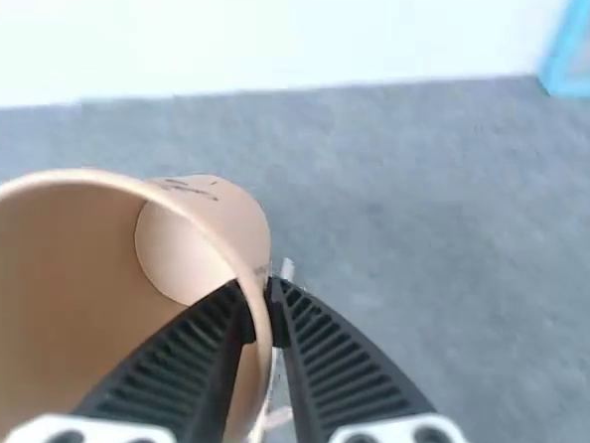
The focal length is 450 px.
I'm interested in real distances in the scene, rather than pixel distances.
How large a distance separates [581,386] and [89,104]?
0.527 m

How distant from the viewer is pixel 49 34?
431mm

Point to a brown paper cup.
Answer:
(71,306)

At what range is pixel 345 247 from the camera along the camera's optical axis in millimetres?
402

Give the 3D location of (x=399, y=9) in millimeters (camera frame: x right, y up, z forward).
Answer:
(104, 210, 442)

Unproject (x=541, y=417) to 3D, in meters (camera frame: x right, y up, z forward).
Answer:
(0.186, -0.148, 0.339)

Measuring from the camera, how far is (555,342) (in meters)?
0.361

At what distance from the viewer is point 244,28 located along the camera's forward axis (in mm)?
447

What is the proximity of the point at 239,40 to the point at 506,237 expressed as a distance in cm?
32.2

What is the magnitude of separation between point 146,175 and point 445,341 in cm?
31.3

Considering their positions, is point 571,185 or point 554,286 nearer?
point 554,286

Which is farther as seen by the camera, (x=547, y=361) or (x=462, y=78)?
(x=462, y=78)

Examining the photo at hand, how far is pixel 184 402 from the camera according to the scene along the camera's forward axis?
0.085 m

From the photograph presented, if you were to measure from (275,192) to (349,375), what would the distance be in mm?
343

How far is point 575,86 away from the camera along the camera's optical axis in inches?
18.91

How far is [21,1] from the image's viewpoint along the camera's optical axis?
1.302 ft

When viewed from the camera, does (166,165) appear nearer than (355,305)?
No

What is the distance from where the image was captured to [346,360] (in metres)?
0.097
